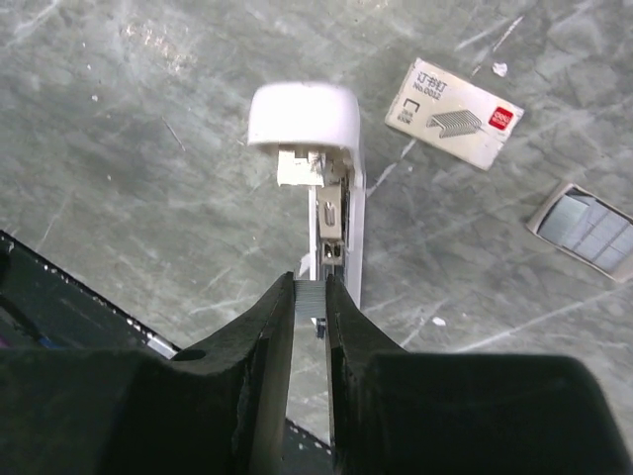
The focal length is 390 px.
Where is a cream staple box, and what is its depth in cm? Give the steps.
Pixel: (454, 111)
Edges: (399, 89), (505, 141)
Apparent size = √((505 − 399)² + (141 − 89)²) = 118 px
True size ≈ 5.5 cm
Distance from the camera = focal length × true size / apparent size = 390 × 5.5 / 118 = 18.2 cm
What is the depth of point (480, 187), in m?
0.20
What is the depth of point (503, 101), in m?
0.17
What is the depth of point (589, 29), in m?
0.17
